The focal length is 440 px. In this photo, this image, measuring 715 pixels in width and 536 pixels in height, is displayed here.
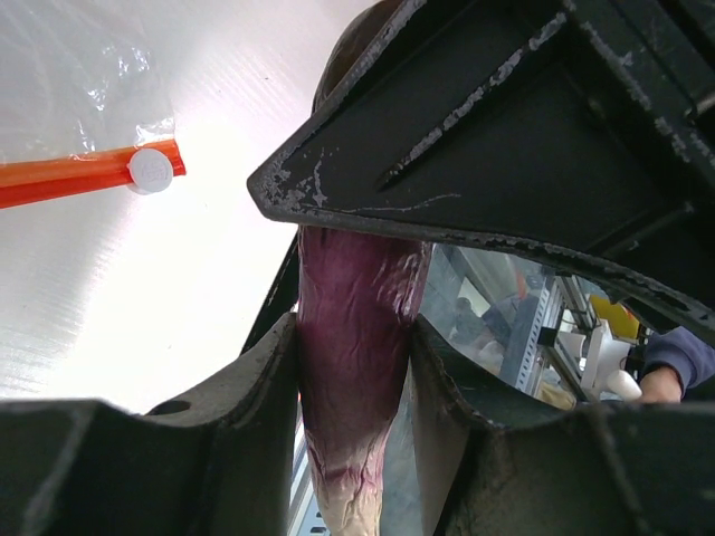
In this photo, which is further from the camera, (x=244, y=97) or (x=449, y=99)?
(x=244, y=97)

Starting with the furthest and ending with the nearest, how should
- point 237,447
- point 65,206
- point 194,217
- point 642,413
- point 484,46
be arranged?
point 194,217 > point 65,206 > point 484,46 > point 237,447 > point 642,413

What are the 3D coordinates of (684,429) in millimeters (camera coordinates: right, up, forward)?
(25, -12, 33)

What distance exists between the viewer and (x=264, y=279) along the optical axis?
10.17 inches

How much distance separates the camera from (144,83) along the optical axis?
168 millimetres

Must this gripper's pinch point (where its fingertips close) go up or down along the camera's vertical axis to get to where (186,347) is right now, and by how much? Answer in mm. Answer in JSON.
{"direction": "down", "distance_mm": 22}

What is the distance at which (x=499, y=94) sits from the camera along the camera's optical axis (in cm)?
8.2

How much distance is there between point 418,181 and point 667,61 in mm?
46

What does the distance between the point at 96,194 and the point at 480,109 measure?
6.60 inches

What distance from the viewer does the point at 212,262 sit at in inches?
9.08

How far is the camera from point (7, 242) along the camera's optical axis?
0.530 ft

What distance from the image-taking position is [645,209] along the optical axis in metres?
0.077

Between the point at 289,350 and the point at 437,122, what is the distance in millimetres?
66

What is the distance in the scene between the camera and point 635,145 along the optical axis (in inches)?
2.93

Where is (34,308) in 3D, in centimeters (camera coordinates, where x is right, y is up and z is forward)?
(-12.9, -1.6, 17.0)

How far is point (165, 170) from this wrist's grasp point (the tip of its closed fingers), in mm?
89

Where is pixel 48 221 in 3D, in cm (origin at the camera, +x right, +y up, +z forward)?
(-12.4, 1.9, 17.1)

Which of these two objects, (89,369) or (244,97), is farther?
(244,97)

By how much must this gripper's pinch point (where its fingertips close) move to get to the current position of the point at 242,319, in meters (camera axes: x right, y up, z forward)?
(-0.066, -0.011, 0.101)

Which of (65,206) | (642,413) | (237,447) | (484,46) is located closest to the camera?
(642,413)

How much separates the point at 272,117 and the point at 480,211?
19.3 centimetres

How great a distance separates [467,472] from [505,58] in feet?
0.241

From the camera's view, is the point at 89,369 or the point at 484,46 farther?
the point at 89,369

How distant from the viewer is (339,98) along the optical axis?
95 millimetres

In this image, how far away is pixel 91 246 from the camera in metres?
0.183

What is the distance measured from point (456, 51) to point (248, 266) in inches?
7.35

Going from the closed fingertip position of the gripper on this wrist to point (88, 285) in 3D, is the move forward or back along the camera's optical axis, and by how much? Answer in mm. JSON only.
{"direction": "forward", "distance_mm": 36}
